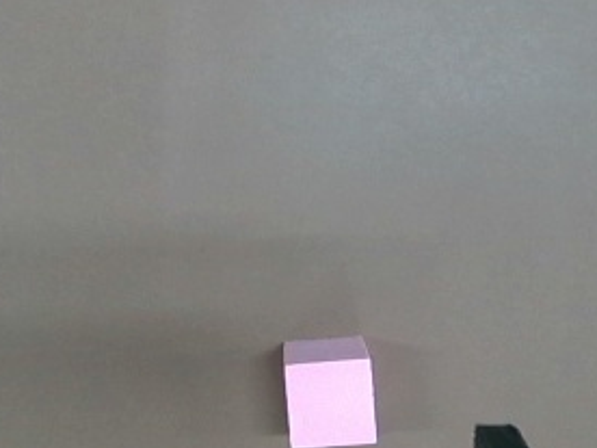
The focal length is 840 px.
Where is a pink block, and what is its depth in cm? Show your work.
Pixel: (329, 384)
Opposite edges: (326, 340), (333, 444)
Size in the image = sqrt((333 - 326)^2 + (444 - 340)^2) = 104 px
Actual size: about 7.2 cm
Distance = focal length * actual size / size in the image = 840 * 7.2 / 104 = 58.2 cm
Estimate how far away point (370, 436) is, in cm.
58.1
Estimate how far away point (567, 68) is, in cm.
63.1
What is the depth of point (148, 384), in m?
0.64
